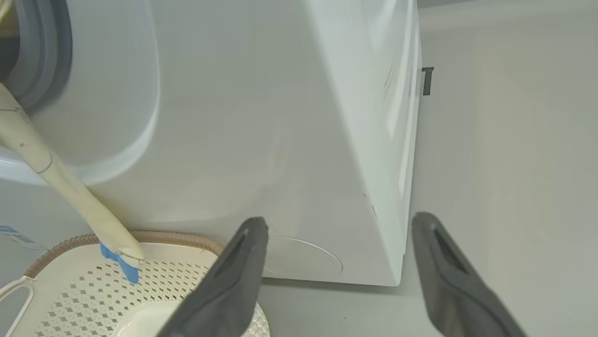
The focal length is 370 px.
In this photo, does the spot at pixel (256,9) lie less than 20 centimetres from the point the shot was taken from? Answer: Yes
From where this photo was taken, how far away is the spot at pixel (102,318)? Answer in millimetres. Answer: About 503 millimetres
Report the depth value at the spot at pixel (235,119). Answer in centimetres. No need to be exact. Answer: About 23 centimetres
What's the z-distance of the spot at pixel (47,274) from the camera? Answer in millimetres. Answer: About 453 millimetres
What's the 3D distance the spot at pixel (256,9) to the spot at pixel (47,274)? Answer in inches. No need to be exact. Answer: About 18 inches
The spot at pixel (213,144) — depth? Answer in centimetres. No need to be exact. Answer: About 26 centimetres
